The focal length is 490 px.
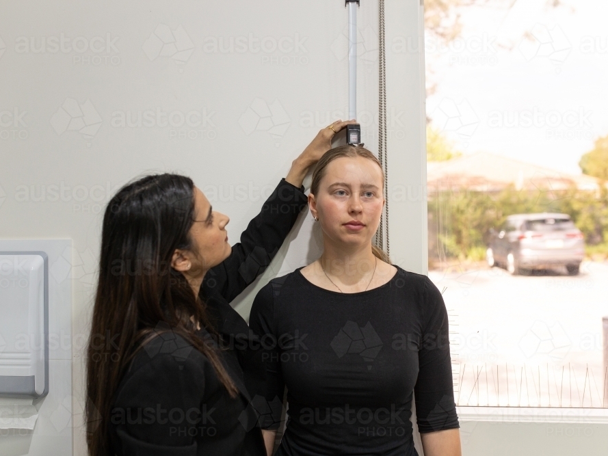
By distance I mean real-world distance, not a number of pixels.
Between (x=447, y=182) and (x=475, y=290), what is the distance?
302 mm

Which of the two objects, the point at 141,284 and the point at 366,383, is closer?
the point at 141,284

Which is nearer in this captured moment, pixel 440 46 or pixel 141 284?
pixel 141 284

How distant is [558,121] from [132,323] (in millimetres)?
1156

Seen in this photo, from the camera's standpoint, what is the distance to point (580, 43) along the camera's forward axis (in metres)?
1.29

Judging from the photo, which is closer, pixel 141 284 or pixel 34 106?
pixel 141 284

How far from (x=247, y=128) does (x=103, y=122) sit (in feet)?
1.28

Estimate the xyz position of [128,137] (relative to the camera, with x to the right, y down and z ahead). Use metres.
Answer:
(-0.46, -0.24, 1.31)

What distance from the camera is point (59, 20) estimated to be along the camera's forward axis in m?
1.33

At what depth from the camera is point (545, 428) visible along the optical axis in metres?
1.23

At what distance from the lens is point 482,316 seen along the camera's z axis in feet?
4.29

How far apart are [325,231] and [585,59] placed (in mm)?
854

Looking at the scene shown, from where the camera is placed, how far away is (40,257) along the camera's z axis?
4.26 feet

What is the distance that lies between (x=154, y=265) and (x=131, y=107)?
612 mm

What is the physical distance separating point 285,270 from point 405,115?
50 cm

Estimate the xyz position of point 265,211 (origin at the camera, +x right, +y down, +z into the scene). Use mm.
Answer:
(-96, -40, 1211)

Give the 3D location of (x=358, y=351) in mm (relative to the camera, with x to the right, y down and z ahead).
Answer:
(117, 265, 1059)

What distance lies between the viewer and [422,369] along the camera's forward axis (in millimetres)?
1112

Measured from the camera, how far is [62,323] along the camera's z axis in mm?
1311

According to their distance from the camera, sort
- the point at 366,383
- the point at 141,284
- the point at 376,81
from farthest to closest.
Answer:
1. the point at 376,81
2. the point at 366,383
3. the point at 141,284

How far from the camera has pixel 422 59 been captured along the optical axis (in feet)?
4.19

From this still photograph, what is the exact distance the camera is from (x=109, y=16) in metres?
1.31

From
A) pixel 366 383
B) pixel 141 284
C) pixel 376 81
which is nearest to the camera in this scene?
pixel 141 284
